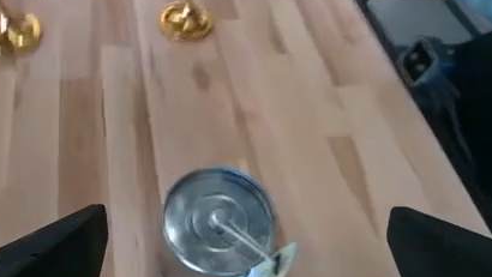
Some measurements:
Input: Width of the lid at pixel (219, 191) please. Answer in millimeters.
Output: 72
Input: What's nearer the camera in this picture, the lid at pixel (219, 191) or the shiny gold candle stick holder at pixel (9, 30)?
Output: lid
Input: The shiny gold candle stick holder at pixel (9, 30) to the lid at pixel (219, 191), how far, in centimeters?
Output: 33.0
